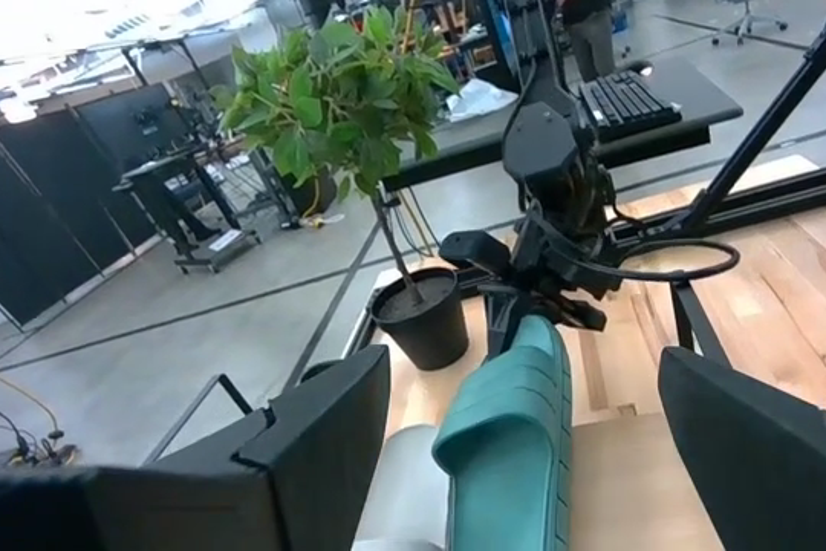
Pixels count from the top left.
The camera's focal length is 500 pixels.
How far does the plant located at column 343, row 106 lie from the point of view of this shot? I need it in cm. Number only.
47.2

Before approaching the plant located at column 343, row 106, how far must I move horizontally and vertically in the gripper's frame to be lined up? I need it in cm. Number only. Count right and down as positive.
(-14.4, -5.1)

